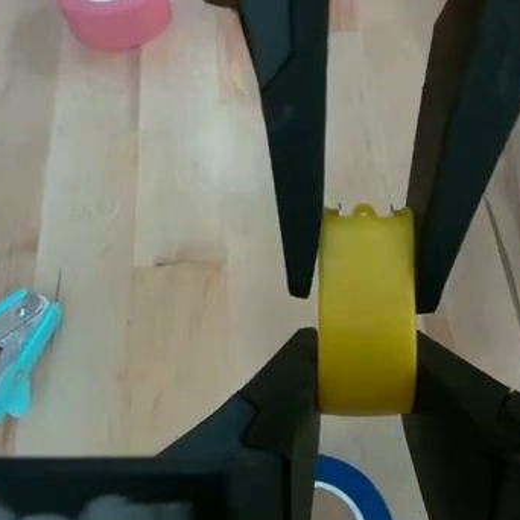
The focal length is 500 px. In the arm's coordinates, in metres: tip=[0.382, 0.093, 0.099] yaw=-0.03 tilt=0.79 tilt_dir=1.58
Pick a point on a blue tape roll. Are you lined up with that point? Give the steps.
Blue tape roll: pixel (339, 479)
Where the gripper would land if lowered vertically: (368, 355)
Gap right in the image ≈ -0.007 m
Gap up in the image ≈ -0.022 m
Image right, in the arm's axes = (cos(yaw), sin(yaw)) = (cos(-0.03), sin(-0.03)) = (1.000, -0.030)
Image up, in the arm's axes = (-sin(yaw), cos(yaw)) = (0.030, 1.000)
Move = gap right * image right + gap up * image up = -0.007 * (1.000, -0.030) + (-0.022) * (0.030, 1.000) = (-0.008, -0.022) m
Target = tip + move = (0.382, 0.093) + (-0.008, -0.022) = (0.374, 0.071) m
Length of the move = sqrt((-0.008)^2 + (-0.022)^2) = 0.023 m
Lined up (within 0.02 m)? 0.023 >= 0.02, so no
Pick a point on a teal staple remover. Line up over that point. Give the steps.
Teal staple remover: pixel (11, 329)
Where the gripper would land if lowered vertically: (368, 355)
Gap right in the image ≈ -0.143 m
Gap up in the image ≈ 0.034 m
Image right, in the arm's axes = (cos(yaw), sin(yaw)) = (cos(-0.03), sin(-0.03)) = (1.000, -0.030)
Image up, in the arm's axes = (-sin(yaw), cos(yaw)) = (0.030, 1.000)
Move = gap right * image right + gap up * image up = -0.143 * (1.000, -0.030) + 0.034 * (0.030, 1.000) = (-0.142, 0.038) m
Target = tip + move = (0.382, 0.093) + (-0.142, 0.038) = (0.240, 0.131) m
Length of the move = sqrt((-0.142)^2 + 0.038^2) = 0.147 m
Lined up already (within 0.02 m)? 0.147 >= 0.02, so no
